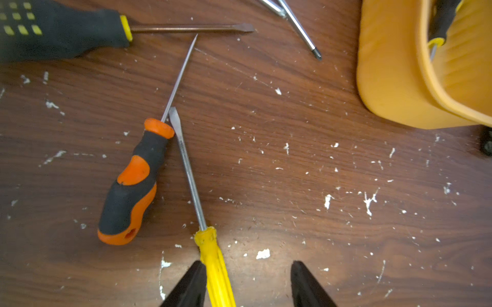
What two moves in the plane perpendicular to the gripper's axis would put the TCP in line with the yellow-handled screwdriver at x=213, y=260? 1.0 inches to the left; 1.1 inches down.
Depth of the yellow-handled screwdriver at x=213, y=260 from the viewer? Roughly 5.0 inches.
